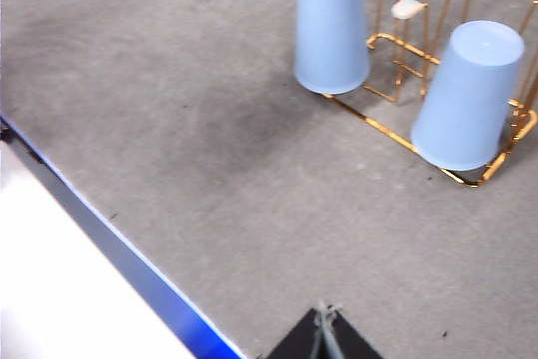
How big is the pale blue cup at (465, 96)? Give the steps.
Physical size ~ 12.4 cm
Edges: (446, 168), (487, 21)
Apparent size = sqrt((487 - 446)**2 + (168 - 21)**2) = 153 px
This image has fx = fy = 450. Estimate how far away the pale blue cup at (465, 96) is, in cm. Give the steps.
Depth = focal length * physical size / apparent size = 450 * 12.4 / 153 = 36.5 cm
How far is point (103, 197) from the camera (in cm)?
47.1
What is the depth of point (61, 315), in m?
0.413
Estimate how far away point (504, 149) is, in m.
0.474
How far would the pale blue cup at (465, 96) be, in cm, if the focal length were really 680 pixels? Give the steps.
Depth = focal length * physical size / apparent size = 680 * 12.4 / 153 = 55.1 cm
